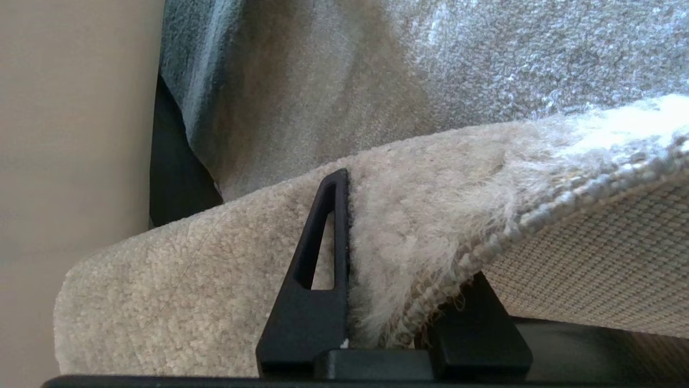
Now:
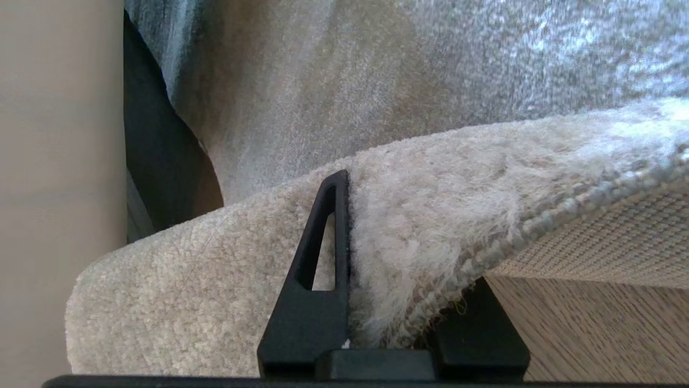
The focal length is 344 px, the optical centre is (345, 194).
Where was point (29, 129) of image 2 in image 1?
[65, 190]
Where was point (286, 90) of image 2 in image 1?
[302, 142]
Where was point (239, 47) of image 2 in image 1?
[258, 99]
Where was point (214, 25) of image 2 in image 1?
[234, 77]
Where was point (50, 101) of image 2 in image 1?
[86, 165]
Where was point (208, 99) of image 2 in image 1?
[226, 144]
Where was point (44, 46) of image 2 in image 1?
[86, 118]
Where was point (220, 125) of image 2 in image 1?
[237, 169]
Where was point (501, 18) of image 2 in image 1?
[510, 94]
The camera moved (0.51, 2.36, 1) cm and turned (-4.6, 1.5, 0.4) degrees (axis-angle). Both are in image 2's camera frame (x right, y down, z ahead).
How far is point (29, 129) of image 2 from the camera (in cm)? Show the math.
Match in image 1: (65, 190)
Lens distortion: small
With the camera's turn undone = (65, 190) rotated by (4.6, -1.5, -0.4) degrees = (48, 164)
Parallax in y = 164 - 129 = 35 px
Pixels from centre = 164 - 194 = -30 px
Depth = (focal length * move down - pixels from centre * move ahead) / parallax = (344 * 2.36 - (-30) * 1) / 35 = (811.84 - (-30)) / 35 = 841.84 / 35 = 24.1 cm
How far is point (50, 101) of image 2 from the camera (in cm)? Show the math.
Match in image 1: (86, 165)
Lens distortion: small
With the camera's turn undone = (86, 165) rotated by (4.6, -1.5, -0.4) degrees = (69, 138)
Parallax in y = 138 - 101 = 37 px
Pixels from centre = 138 - 194 = -56 px
Depth = (focal length * move down - pixels from centre * move ahead) / parallax = (344 * 2.36 - (-56) * 1) / 37 = (811.84 - (-56)) / 37 = 867.84 / 37 = 23.5 cm
